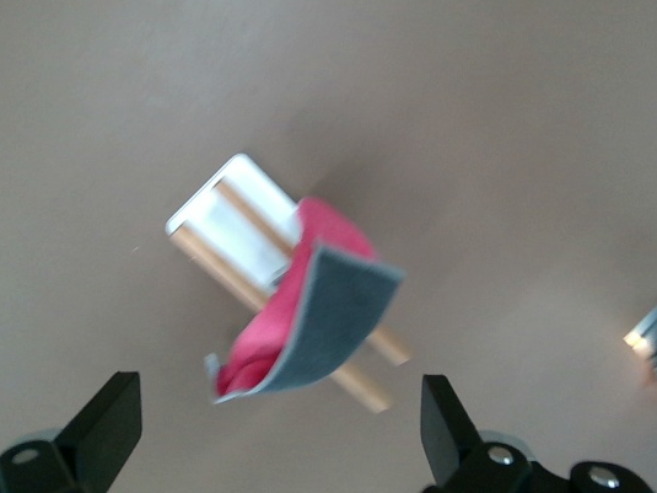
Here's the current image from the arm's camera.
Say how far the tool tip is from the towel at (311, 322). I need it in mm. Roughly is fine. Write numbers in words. one hundred sixty-one millimetres
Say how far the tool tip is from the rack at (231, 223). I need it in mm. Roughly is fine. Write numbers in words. three hundred thirty millimetres
